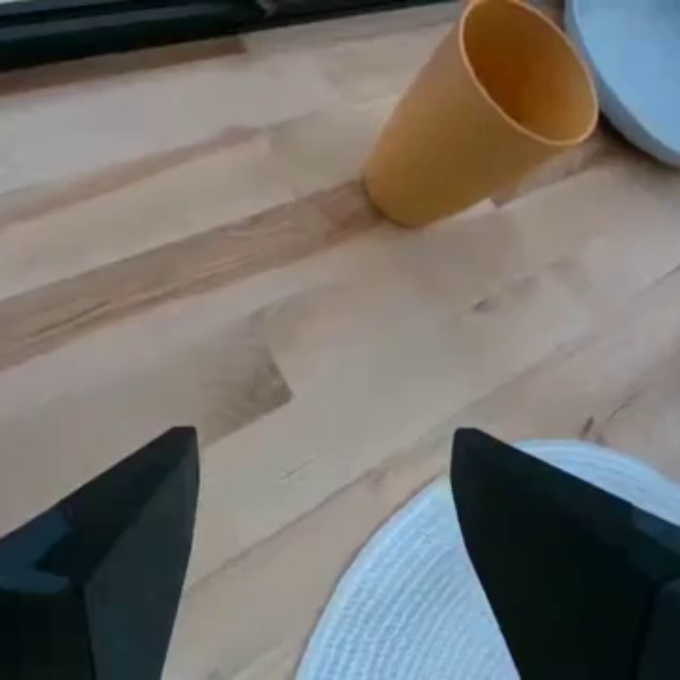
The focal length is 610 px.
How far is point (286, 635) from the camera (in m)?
0.255
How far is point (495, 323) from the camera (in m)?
0.355
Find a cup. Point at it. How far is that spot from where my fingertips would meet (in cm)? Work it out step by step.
Where the fingertips would meet: at (326, 452), depth: about 11.0 cm
Cup: at (463, 140), depth: about 27.3 cm
Forward = object depth - fingertip depth = 27.3 - 11.0 = 16.3 cm
Right of the fingertips: about 7.7 cm
Down from the fingertips: about -11.1 cm
Distance = sqrt(forward^2 + right^2 + down^2) = sqrt(16.3^2 + 7.7^2 + (-11.1)^2) = 21.2 cm
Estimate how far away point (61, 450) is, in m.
0.244
